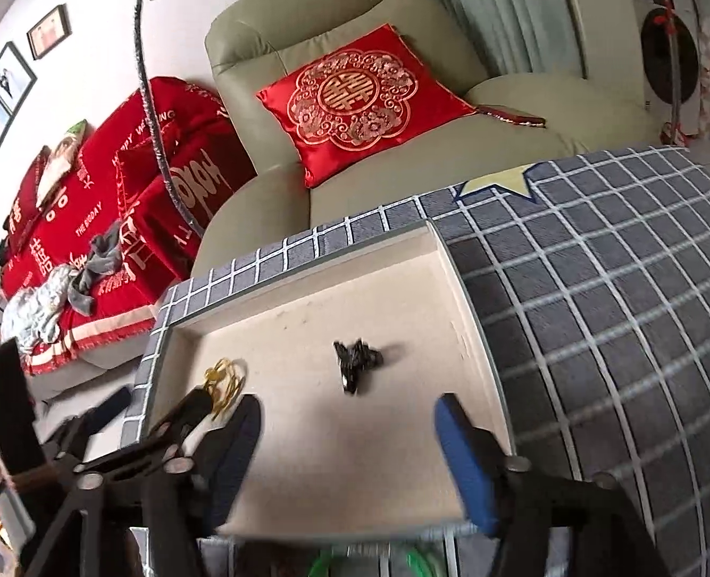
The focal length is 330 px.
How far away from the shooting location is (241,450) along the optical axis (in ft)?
0.29

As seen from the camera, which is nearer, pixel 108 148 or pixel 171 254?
pixel 171 254

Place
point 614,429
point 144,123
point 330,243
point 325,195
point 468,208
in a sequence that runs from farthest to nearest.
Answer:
point 144,123, point 325,195, point 330,243, point 468,208, point 614,429

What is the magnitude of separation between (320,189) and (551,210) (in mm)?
514

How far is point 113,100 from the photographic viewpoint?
1.12 meters

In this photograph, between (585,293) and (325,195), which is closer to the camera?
(585,293)

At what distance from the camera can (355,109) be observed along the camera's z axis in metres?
0.66

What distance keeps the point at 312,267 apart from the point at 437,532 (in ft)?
0.73

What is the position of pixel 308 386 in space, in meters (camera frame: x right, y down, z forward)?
(-0.035, 0.074, 0.236)

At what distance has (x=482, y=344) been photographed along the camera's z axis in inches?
6.80

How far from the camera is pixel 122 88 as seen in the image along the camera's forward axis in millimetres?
1093

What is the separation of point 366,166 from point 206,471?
2.125ft

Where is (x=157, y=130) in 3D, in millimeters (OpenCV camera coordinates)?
(-404, -340, 532)

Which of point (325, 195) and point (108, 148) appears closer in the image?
point (325, 195)

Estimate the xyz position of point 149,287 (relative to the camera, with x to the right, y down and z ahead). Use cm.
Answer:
(-56.1, -1.4, 77.3)

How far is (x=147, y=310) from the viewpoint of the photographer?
884mm

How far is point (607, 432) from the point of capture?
5.25 inches

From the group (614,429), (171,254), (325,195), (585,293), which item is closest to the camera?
(614,429)

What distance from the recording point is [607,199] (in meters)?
0.23

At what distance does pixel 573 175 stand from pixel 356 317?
0.870 feet

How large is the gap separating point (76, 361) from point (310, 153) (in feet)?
4.79

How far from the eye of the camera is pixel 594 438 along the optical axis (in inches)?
5.34

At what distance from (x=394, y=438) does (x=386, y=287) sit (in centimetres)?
12.5
